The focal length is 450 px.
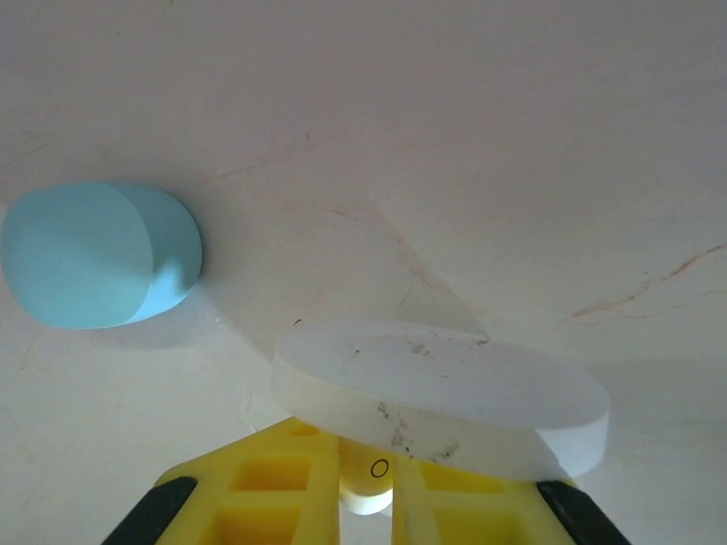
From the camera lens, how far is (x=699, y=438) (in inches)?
3.85

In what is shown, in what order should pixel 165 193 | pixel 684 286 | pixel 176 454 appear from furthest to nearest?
pixel 176 454, pixel 165 193, pixel 684 286

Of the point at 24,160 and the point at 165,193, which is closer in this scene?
the point at 165,193

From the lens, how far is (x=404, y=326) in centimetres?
11.7

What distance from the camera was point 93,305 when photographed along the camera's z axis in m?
0.121

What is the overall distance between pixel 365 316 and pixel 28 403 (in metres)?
0.149

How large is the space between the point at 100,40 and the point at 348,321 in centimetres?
11.7

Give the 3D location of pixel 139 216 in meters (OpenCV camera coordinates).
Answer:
(-0.056, -0.014, 0.111)

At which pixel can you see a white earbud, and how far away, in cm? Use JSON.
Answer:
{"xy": [366, 497], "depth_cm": 8.5}

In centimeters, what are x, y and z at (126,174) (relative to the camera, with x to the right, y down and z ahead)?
(-7.5, -3.1, 14.2)

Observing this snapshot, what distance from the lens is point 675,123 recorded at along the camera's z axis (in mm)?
91

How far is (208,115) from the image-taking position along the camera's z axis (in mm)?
129

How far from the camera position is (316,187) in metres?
0.120

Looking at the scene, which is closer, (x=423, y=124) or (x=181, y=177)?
(x=423, y=124)

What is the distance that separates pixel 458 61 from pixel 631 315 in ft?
0.229

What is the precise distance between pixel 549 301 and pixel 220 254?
0.092 metres

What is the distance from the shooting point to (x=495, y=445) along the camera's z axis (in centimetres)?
6.1

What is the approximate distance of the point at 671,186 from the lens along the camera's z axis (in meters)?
0.093
